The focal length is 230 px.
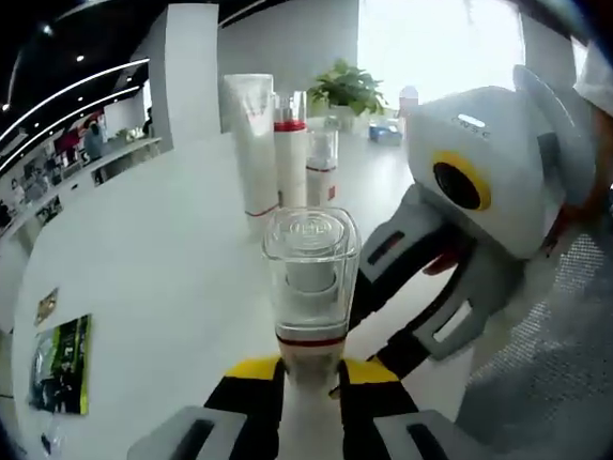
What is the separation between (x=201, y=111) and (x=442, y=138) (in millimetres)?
2802

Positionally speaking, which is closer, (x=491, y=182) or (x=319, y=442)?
(x=491, y=182)

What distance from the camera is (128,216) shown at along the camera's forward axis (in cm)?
35.1

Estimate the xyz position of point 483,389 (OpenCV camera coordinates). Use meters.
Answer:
(0.140, 0.121, 0.102)

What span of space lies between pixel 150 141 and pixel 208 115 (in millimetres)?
759

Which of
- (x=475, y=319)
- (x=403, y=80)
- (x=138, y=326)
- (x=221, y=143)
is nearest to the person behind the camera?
(x=475, y=319)

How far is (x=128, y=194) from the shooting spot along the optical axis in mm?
465

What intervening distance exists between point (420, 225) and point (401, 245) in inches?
0.66

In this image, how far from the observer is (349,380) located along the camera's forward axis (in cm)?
7.9

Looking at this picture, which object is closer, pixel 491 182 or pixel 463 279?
pixel 491 182

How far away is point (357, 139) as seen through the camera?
0.814 m

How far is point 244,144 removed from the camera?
0.204 m

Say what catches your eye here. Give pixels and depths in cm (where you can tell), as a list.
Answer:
- shorter bottle (322, 167): 22.9 cm
- white pump bottle (310, 287)
- tall white tube (251, 142): 20.6 cm
- green leaflet (62, 364)
- potted plant (348, 87): 85.5 cm
- red-banded bottle (290, 153): 24.8 cm

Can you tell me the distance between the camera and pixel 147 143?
1.796 metres

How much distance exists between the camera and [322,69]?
198.9 cm

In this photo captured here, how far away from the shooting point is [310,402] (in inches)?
4.62

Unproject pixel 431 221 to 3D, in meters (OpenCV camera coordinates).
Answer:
(0.071, -0.006, 0.115)

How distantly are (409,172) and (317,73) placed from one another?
2213 millimetres
